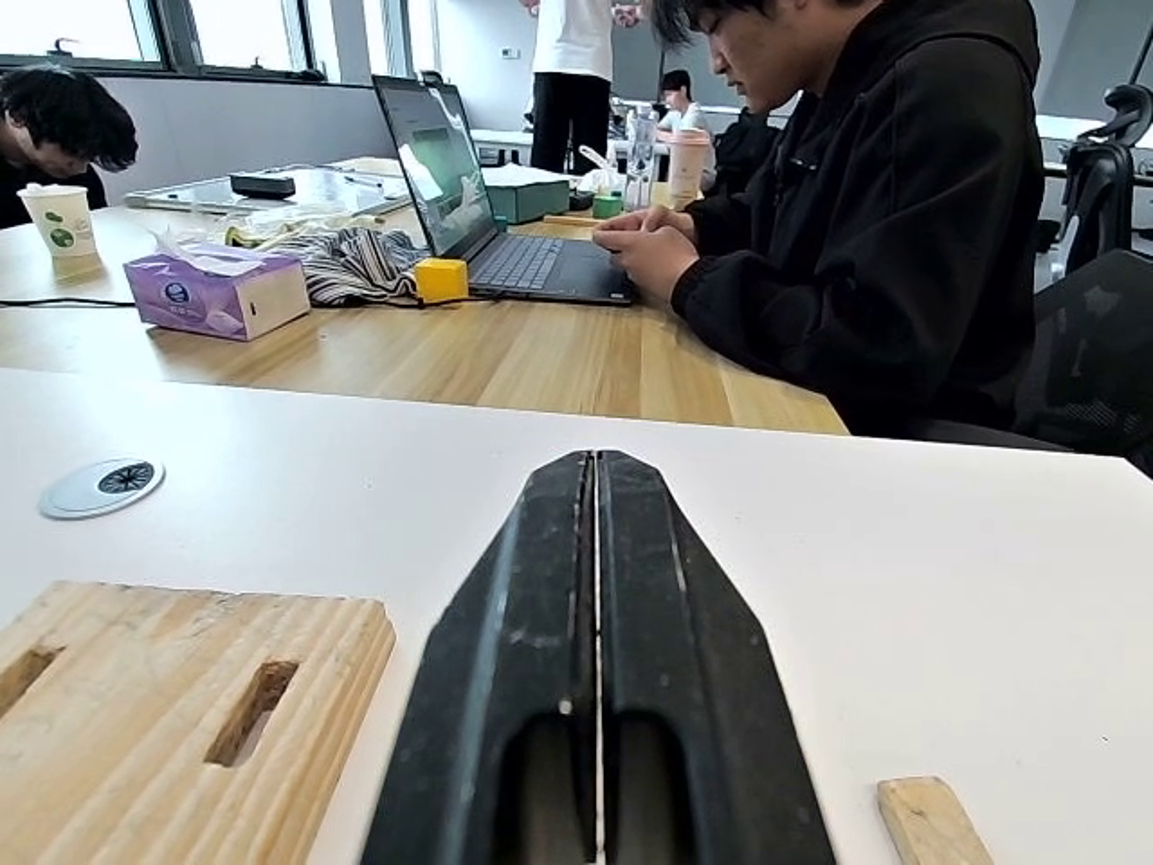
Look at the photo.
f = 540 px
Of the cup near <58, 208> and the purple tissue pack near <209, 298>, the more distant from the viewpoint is the cup.
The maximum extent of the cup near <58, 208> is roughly 9 cm.
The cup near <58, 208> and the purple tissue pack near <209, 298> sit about 42 cm from each other.
